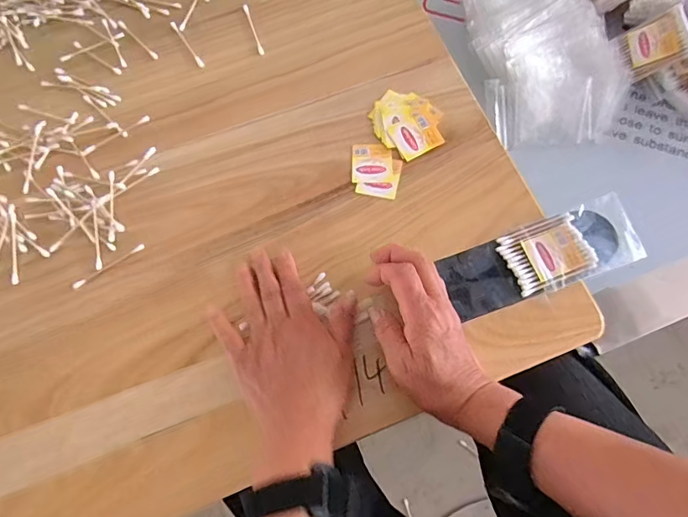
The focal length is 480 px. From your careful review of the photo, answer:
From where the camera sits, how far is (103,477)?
397 mm

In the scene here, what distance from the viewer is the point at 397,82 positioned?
19.23 inches

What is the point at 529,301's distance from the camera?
417 millimetres

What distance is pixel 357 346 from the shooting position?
0.41m

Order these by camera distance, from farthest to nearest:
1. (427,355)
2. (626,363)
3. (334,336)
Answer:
(626,363) > (334,336) > (427,355)

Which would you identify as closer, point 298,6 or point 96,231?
point 96,231

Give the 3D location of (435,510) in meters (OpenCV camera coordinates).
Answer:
(0.157, 0.429, 0.827)

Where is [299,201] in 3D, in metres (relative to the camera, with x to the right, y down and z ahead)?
(-0.042, -0.056, 0.462)

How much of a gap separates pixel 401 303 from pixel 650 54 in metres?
0.40

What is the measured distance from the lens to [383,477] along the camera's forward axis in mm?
858

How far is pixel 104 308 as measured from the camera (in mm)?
440

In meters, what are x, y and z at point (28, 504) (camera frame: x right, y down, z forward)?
(-0.251, 0.196, 0.397)

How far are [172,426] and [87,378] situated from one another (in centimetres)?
8.9

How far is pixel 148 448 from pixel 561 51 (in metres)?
0.56

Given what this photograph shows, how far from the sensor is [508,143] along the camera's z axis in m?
0.52

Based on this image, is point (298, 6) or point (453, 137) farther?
point (298, 6)

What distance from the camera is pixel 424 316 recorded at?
349 millimetres

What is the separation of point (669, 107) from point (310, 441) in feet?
1.69

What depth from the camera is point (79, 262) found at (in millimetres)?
455

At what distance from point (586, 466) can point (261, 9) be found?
52.7 cm

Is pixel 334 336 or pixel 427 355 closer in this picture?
pixel 427 355

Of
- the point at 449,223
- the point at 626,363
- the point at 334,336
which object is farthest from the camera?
the point at 626,363

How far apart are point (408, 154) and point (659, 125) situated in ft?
0.96
